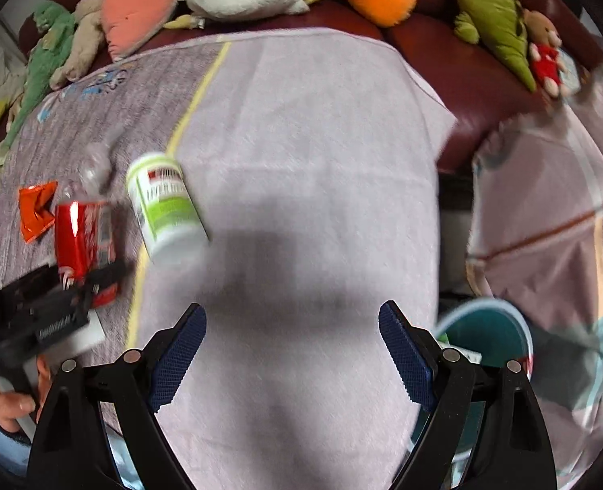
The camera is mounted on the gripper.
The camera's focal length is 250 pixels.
Estimate the true distance between the spot at pixel 271,448 and the spot at pixel 297,228. Tell me briefly.
~190 mm
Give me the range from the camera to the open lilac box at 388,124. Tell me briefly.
I can't see the open lilac box here.
From the camera, how far is the teal bin at 486,335? Tell me briefly.
That's 299 mm.
i need the depth for the spot at pixel 197,153
Tell me briefly.
Somewhere near 216 mm.
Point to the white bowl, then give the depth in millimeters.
I don't see the white bowl anywhere in the frame.
